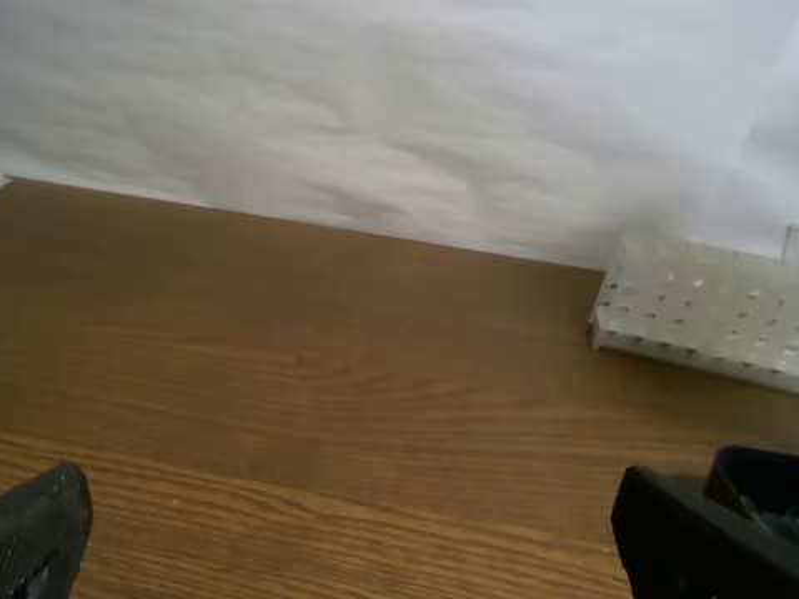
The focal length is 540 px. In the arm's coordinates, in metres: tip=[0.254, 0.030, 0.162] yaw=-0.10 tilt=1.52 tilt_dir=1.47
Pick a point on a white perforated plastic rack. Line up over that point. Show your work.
White perforated plastic rack: at (713, 308)
Where the gripper would land: below the image
Gap right in the image: about 0.296 m
Gap up in the image: about 0.314 m
Image right, in the arm's axes = (cos(yaw), sin(yaw)) = (cos(-0.10), sin(-0.10)) = (0.995, -0.100)
Image up, in the arm's axes = (-sin(yaw), cos(yaw)) = (0.100, 0.995)
Move = gap right * image right + gap up * image up = 0.296 * (0.995, -0.100) + 0.314 * (0.100, 0.995) = (0.326, 0.283) m
Goal = tip + move = (0.254, 0.030) + (0.326, 0.283) = (0.580, 0.313) m
Distance to move = sqrt(0.326^2 + 0.283^2) = 0.432 m
Lined up before moving (within 0.02 m)? 0.432 >= 0.02, so no
